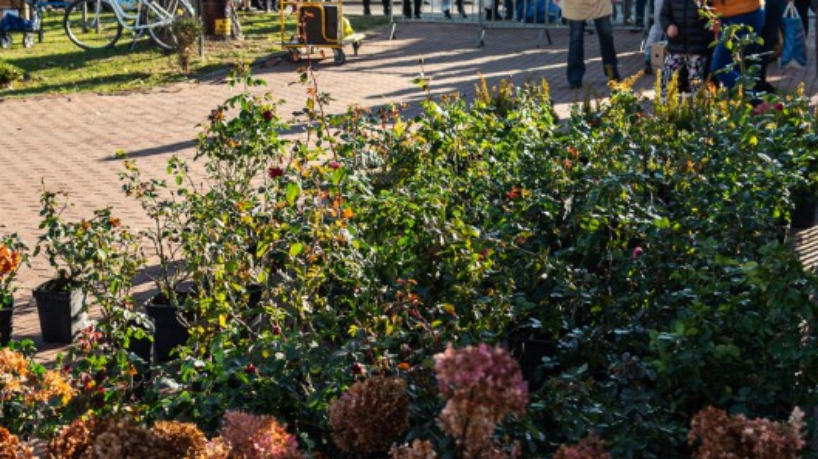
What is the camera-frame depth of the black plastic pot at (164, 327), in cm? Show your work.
Edges: (160, 291), (169, 360)
Real span across the view ≈ 32.4 cm
Apparent span = √((169 − 160)² + (360 − 291)²) = 70 px
Focal length ≈ 1300 px
Depth = focal length × real span / apparent span = 1300 × 32.4 / 70 = 601.7 cm
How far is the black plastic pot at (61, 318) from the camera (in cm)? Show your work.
Edges: (51, 286), (51, 345)
Real span across the view ≈ 29.1 cm
Apparent span = 345 − 286 = 59 px
Depth = focal length × real span / apparent span = 1300 × 29.1 / 59 = 641.2 cm
